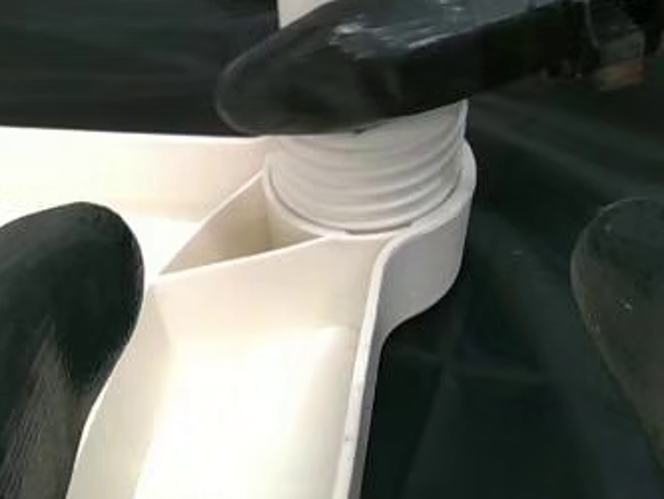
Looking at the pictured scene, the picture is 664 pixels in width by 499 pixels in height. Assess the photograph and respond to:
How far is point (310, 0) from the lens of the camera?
157 mm

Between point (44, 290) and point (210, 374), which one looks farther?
point (210, 374)

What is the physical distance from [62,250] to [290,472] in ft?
0.36

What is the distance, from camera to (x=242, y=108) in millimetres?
165

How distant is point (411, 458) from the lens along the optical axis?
191 mm

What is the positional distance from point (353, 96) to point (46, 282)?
0.278ft

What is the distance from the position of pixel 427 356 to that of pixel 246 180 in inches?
2.69

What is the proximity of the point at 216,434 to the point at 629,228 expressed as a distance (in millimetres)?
123

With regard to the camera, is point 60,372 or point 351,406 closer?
point 60,372

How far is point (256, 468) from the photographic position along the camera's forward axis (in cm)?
18.4

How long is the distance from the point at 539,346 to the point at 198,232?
0.298 feet

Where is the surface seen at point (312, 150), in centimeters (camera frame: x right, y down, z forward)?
(-0.5, -2.2, 18.0)

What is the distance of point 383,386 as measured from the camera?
203 mm

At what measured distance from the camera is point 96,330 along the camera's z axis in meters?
0.08

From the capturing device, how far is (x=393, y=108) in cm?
15.0

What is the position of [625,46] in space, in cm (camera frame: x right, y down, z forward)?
(5.3, -3.7, 14.7)

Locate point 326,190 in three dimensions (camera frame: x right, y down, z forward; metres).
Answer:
(-0.002, -0.014, 0.187)

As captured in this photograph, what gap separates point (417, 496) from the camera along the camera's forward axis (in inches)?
7.27

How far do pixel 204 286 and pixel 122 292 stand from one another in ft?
0.33

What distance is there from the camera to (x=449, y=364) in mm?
207

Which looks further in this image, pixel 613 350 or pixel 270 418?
pixel 270 418
